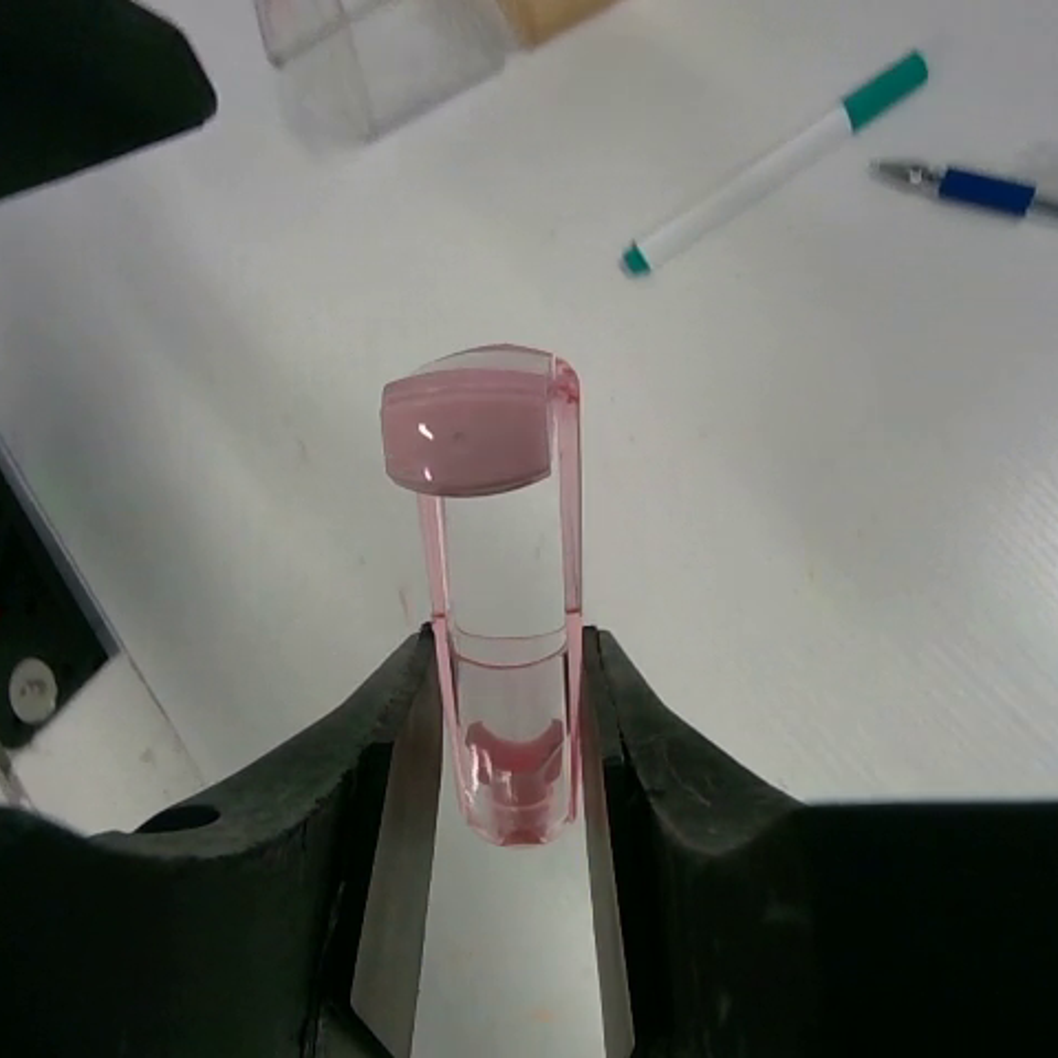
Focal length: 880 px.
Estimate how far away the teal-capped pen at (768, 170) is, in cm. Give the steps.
Real size ≈ 12.3 cm
Opposite edges: (625, 270), (924, 63)
Apparent size = sqrt((924 - 625)^2 + (270 - 63)^2) = 364 px
Distance from the camera = focal length * real size / apparent size = 880 * 12.3 / 364 = 29.7 cm
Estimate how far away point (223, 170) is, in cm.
41.3
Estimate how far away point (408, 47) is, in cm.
33.6
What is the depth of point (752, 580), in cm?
30.7
